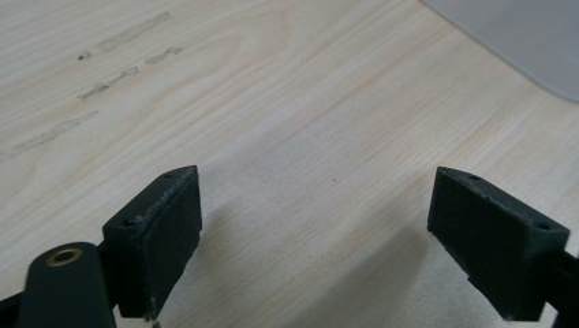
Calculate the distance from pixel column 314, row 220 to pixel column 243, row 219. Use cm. I get 2.7 centimetres.
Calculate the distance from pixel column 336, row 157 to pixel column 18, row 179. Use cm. I get 12.8 centimetres.
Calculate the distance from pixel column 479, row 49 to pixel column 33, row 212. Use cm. I get 20.8 centimetres.
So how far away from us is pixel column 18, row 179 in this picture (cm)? 11.7 centimetres from the camera.
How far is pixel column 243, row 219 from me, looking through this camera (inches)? About 4.4 inches.
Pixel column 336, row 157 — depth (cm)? Roughly 12.2 centimetres.
